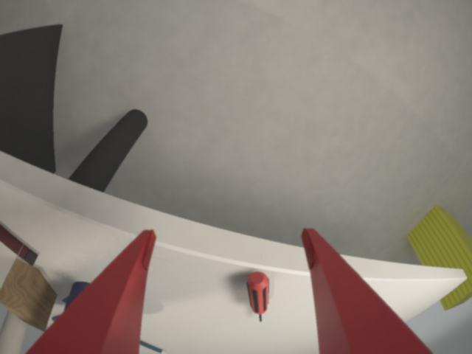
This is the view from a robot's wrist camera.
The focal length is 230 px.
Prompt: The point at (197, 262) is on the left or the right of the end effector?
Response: left

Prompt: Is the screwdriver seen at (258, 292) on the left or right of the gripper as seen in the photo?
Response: right

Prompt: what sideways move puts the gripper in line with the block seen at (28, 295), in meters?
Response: left 0.217 metres

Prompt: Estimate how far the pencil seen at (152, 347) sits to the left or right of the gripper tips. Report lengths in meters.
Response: left 0.158 metres

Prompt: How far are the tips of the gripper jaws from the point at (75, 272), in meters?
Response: 0.182 metres

